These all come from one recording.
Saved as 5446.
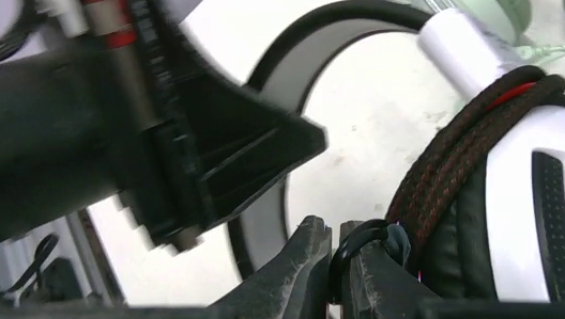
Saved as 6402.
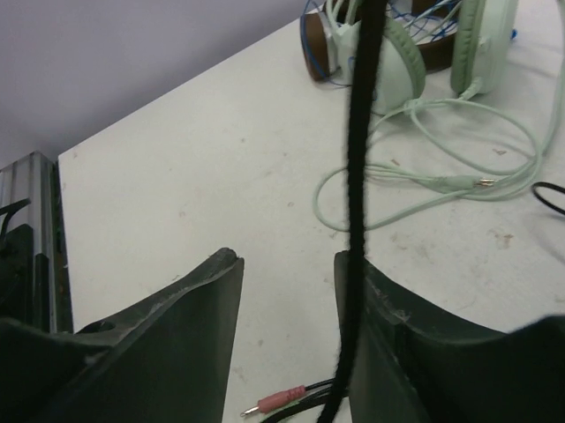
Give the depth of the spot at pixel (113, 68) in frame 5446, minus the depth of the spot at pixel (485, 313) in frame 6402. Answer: -106 mm
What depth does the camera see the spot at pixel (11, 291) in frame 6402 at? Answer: 414 mm
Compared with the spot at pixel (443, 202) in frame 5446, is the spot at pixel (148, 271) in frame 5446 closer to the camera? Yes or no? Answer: no
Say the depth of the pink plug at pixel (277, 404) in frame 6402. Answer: 264 mm
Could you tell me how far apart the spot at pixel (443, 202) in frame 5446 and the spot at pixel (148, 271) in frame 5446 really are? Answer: 398 mm
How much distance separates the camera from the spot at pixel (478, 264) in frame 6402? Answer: 281 mm
